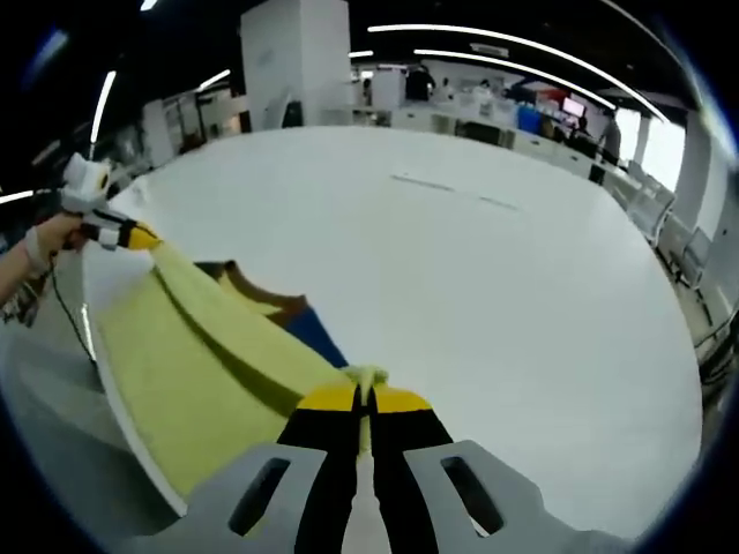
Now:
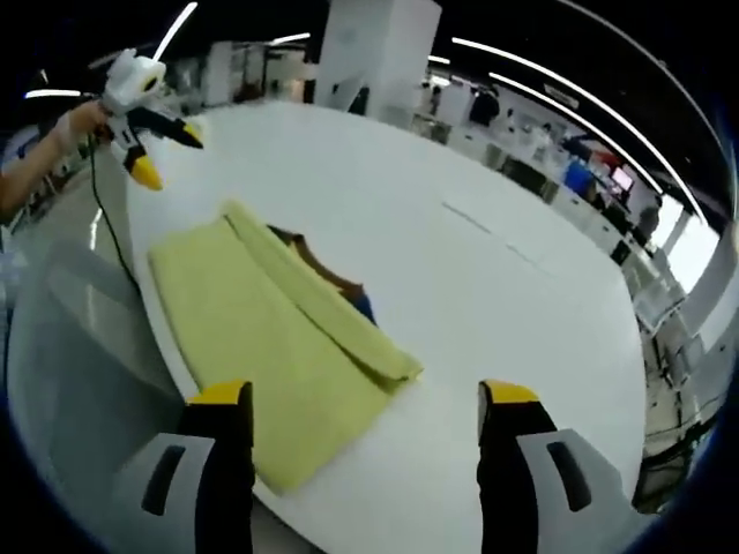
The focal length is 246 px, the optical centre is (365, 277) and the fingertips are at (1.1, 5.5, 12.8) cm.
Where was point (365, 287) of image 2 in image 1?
[308, 298]
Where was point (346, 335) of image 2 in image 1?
[272, 365]
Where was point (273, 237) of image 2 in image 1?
[199, 274]
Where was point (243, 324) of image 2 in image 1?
[175, 379]
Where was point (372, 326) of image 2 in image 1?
[303, 344]
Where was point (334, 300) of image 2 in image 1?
[257, 328]
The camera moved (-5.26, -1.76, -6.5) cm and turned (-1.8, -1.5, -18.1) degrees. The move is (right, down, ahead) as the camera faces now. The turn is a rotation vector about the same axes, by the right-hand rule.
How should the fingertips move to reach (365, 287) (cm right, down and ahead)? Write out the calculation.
Same point in image 1: (308, 298)
Lens distortion: small
Without the rotation = (308, 298) rotated by (1.8, 1.5, 18.1) degrees = (312, 273)
Disparity in x = 312 - 365 = -53 px
Pixels from centre = 312 - 365 = -53 px
Depth = (focal length * move right - pixels from centre * move ahead) / disparity = (246 * (-5.26) - (-53) * (-6.5)) / (-53) = (-1293.96 - 344.5) / (-53) = -1638.46 / (-53) = 30.9 cm
Right of the camera = (x - centre x) * depth / focal length = (365 - 365) * 30.9 / 246 = 0.0 cm
Down from the camera = (y - centre y) * depth / focal length = (287 - 277) * 30.9 / 246 = 1.3 cm
From the fingertips = (right, down, depth) - fingertips = (0.0, 1.3, 30.9) - (1.1, 5.5, 12.8) = (-1.1, -4.2, 18.1) cm
Would closing now pinch that exact spot? no
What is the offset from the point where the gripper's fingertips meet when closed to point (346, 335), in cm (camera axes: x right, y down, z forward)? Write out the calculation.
Same point in image 1: (272, 365)
Lens distortion: too large to triangulate
Depth by eye: about 24.3 cm
Right of the camera = (x - centre x) * depth / focal length = (346 - 365) * 24.3 / 246 = -1.9 cm
Down from the camera = (y - centre y) * depth / focal length = (335 - 277) * 24.3 / 246 = 5.7 cm
From the fingertips = (right, down, depth) - fingertips = (-1.9, 5.7, 24.3) - (1.1, 5.5, 12.8) = (-3.0, 0.2, 11.5) cm
Would closing now pinch that exact spot? no
